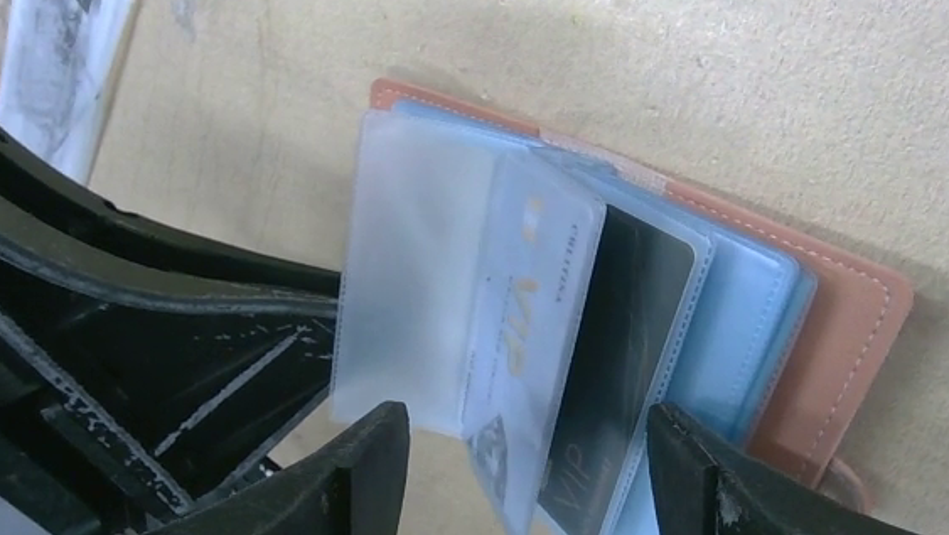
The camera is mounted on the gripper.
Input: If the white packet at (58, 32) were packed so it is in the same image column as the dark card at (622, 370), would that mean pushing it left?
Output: No
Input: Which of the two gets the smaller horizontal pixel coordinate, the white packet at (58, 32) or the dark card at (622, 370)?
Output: The white packet
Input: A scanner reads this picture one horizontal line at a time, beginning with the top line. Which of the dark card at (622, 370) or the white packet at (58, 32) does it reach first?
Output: The white packet
